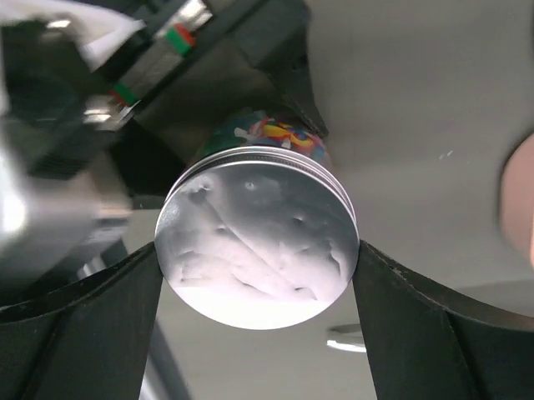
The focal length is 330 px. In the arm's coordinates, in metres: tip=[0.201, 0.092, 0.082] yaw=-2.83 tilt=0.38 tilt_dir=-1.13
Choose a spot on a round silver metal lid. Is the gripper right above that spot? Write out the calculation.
Round silver metal lid: pixel (256, 233)
Spot straight below the gripper: (258, 247)
Offset right in the picture ≈ 0.001 m
Offset up in the picture ≈ 0.023 m
Picture right, in the arm's axes = (cos(yaw), sin(yaw)) = (cos(-2.83), sin(-2.83)) = (-0.952, -0.307)
Picture up, in the arm's axes = (-sin(yaw), cos(yaw)) = (0.307, -0.952)
Move = offset right × picture right + offset up × picture up = 0.001 × (-0.952, -0.307) + 0.023 × (0.307, -0.952) = (0.006, -0.022) m
New position = tip + move = (0.201, 0.092) + (0.006, -0.022) = (0.207, 0.070) m
Distance to move = √(0.006² + (-0.022)²) = 0.023 m
Lined up (within 0.02 m)? 0.023 ≥ 0.02, so no
